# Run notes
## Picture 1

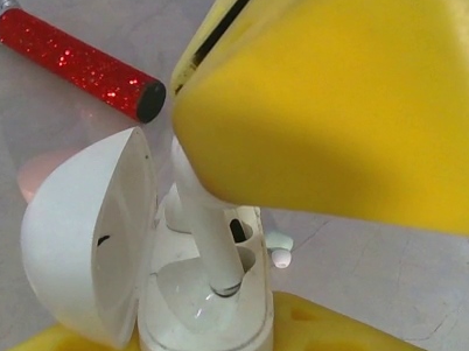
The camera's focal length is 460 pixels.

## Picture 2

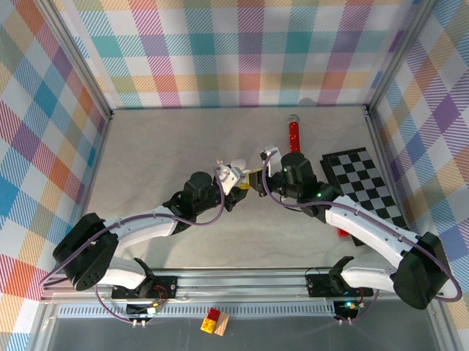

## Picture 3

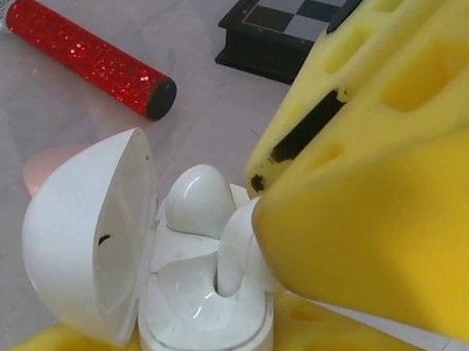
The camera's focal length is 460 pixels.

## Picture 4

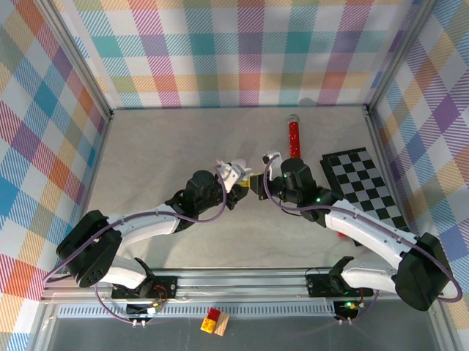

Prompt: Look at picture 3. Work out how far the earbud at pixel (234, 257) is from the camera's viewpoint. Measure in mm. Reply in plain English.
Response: I'd estimate 69 mm.

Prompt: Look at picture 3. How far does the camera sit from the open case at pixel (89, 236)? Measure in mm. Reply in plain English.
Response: I'd estimate 59 mm.

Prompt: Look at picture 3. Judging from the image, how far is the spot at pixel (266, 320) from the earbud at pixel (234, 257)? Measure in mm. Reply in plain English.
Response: 10 mm

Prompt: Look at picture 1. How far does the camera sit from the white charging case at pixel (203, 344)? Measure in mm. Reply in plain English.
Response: Close to 61 mm.

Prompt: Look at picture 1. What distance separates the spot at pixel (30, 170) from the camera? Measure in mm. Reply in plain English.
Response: The depth is 308 mm.

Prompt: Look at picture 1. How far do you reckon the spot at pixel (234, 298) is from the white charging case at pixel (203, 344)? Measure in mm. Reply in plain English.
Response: I'd say 8 mm.

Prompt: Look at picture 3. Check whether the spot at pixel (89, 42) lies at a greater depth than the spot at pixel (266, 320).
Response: yes

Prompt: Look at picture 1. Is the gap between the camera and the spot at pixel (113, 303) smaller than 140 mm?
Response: yes

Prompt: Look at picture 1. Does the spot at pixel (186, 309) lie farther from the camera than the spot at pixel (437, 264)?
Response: no

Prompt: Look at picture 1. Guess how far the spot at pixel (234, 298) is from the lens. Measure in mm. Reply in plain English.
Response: Around 67 mm.

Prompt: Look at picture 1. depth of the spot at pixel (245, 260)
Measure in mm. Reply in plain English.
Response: Depth: 74 mm.

